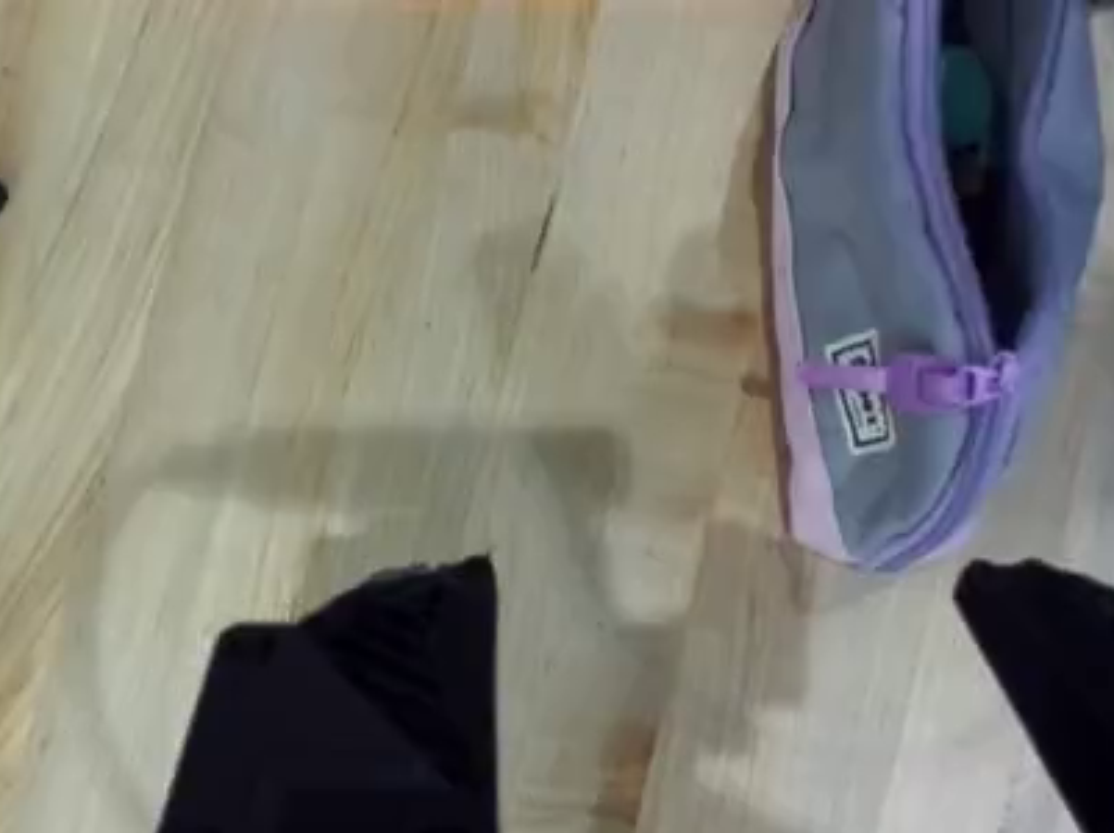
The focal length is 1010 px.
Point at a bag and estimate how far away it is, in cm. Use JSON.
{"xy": [937, 109], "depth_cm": 31.3}
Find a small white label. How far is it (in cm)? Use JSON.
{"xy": [870, 426], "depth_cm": 33.1}
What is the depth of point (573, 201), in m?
0.40
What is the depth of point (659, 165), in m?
0.40
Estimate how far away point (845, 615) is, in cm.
39.1
